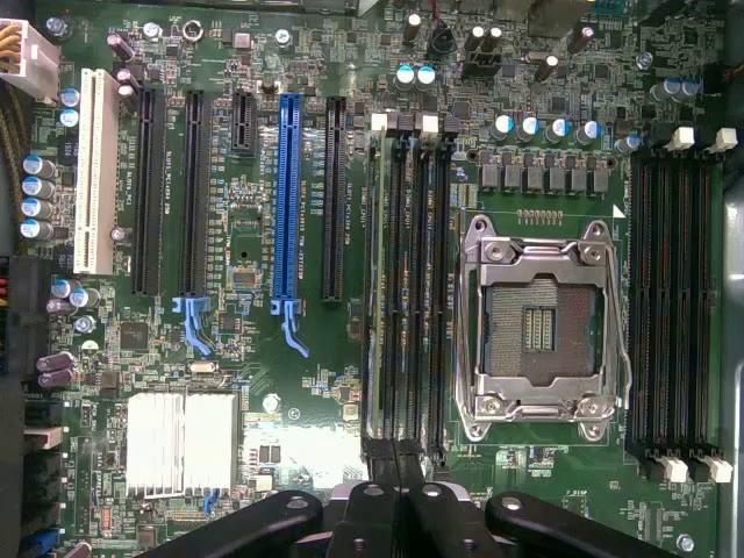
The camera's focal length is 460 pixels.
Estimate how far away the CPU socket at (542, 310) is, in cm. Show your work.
Actual size: about 8.2 cm
Edge pixels: (542, 240), (542, 421)
Apparent size = 421 - 240 = 181 px
Depth = focal length * actual size / apparent size = 460 * 8.2 / 181 = 20.8 cm
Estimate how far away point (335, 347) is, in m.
0.207
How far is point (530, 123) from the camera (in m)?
0.206
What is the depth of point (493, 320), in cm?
20.8
